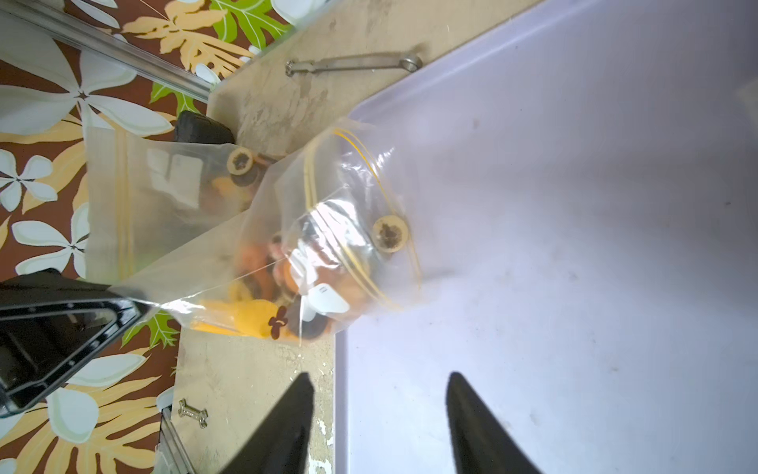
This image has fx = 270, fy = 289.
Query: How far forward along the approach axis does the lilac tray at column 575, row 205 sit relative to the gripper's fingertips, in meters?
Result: Looks like 0.084 meters.
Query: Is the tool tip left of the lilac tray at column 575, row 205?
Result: Yes
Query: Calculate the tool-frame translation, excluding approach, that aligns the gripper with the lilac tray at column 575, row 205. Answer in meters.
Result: Go 0.113 meters right and 0.034 meters up.
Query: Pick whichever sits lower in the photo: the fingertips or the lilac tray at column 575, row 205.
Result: In the photo, the fingertips appear lower than the lilac tray at column 575, row 205.
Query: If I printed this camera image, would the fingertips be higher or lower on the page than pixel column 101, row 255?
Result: The fingertips are lower in the camera image.
